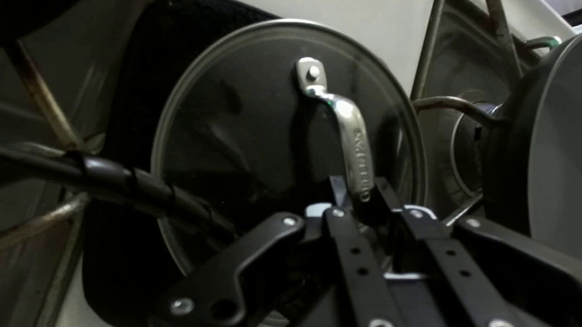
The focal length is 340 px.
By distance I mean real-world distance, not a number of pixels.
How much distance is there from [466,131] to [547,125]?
58mm

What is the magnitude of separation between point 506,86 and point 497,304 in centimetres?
31.4

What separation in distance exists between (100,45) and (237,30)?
69mm

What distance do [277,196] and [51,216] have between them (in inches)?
4.08

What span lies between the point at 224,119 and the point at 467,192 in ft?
0.753

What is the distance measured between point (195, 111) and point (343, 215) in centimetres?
9.5

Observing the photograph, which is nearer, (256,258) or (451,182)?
(256,258)

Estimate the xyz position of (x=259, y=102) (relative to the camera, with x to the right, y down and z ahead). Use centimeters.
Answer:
(-1.7, -3.3, 18.7)

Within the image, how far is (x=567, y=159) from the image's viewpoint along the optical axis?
0.922ft

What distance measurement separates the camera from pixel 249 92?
0.605 feet

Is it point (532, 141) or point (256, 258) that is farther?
point (532, 141)

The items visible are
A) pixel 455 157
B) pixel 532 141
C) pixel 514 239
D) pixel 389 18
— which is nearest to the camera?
pixel 514 239

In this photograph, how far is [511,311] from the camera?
0.073 metres

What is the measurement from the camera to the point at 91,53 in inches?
6.76

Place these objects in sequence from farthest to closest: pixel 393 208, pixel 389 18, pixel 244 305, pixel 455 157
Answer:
1. pixel 455 157
2. pixel 389 18
3. pixel 393 208
4. pixel 244 305

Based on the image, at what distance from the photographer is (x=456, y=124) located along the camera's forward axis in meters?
0.296

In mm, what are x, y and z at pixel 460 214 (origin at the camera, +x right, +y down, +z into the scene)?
(113, 34, 226)

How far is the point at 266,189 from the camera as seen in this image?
7.47 inches

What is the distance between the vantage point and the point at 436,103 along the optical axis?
23.6cm

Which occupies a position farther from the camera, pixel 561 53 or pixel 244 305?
pixel 561 53

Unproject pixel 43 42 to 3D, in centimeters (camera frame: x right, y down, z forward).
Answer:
(-11.8, -5.8, 16.4)

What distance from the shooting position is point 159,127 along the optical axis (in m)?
0.164

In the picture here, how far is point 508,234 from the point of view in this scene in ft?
0.372
